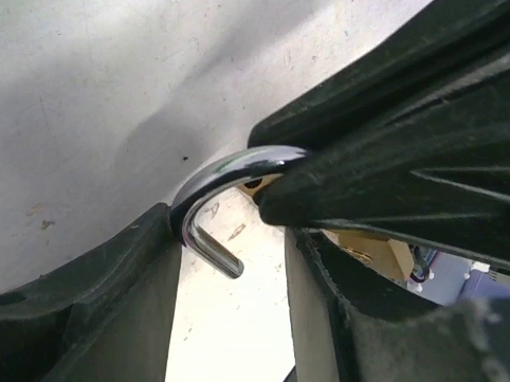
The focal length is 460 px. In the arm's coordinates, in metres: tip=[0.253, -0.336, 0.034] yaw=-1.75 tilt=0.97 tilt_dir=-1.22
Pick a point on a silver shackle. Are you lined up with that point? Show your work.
Silver shackle: pixel (261, 161)
Going straight down, the gripper lands at: (179, 190)
Offset right in the image: about -0.015 m (as if seen from straight overhead; perspective puts the point's pixel right of the landing spot)
Offset up in the image: about 0.032 m
Image right, in the arm's axes = (cos(yaw), sin(yaw)) = (cos(-1.75), sin(-1.75)) = (-0.178, -0.984)
Image up, in the arm's axes = (-sin(yaw), cos(yaw)) = (0.984, -0.178)
Move = offset right * image right + offset up * image up = -0.015 * (-0.178, -0.984) + 0.032 * (0.984, -0.178) = (0.034, 0.009) m
Target = tip + move = (0.253, -0.336) + (0.034, 0.009) = (0.287, -0.327) m
Distance to move = sqrt(0.034^2 + 0.009^2) = 0.035 m
Lined up (within 0.02 m)? 0.035 >= 0.02, so no
